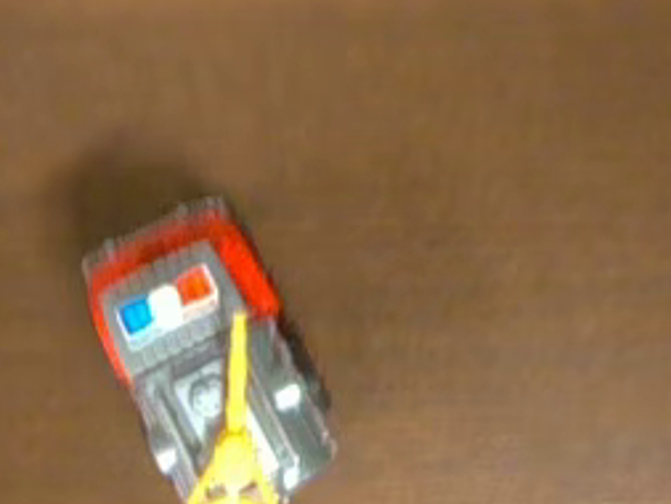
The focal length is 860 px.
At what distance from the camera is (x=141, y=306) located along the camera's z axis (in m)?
0.261

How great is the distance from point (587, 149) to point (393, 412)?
0.427ft

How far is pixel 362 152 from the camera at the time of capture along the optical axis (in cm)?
34.2

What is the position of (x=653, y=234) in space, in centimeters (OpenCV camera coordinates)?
(12.7, -0.7, 34.3)

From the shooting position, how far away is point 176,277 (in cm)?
26.5

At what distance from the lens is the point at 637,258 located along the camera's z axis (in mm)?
342

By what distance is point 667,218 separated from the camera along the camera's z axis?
1.128ft

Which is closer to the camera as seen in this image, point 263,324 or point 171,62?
point 263,324

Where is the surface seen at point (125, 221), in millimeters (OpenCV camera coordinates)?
(-82, -12, 336)

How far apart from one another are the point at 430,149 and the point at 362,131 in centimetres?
2.9

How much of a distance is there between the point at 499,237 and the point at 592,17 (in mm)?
102

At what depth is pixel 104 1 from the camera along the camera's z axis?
0.346 m

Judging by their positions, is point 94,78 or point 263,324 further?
point 94,78

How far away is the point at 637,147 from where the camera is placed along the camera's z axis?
346mm

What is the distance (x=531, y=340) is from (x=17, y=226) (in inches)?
8.05

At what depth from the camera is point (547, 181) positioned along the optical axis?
34.4 cm

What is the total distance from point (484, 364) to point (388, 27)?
0.140m

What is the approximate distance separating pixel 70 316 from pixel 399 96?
0.508 ft

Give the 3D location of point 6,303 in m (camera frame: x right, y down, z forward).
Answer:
(-0.126, 0.019, 0.332)

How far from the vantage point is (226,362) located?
0.260 metres

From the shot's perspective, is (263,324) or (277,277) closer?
(263,324)
